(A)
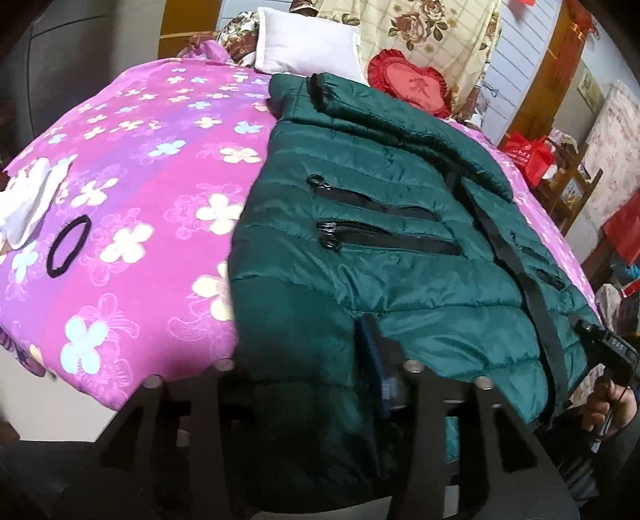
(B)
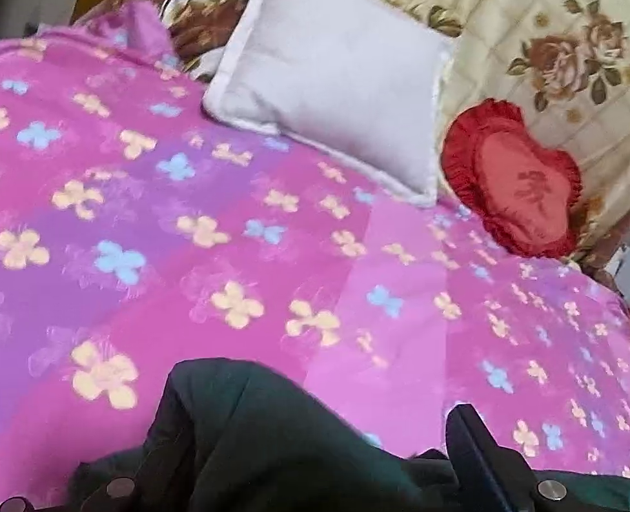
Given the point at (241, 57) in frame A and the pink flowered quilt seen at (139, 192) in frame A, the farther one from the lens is the point at (241, 57) in frame A.
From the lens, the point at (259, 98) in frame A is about 371 mm away.
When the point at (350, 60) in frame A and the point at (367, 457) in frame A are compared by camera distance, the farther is the point at (350, 60) in frame A.
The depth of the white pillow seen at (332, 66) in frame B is 568 mm.
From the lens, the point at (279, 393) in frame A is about 76 mm away.
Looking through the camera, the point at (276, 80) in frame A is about 308 mm away.
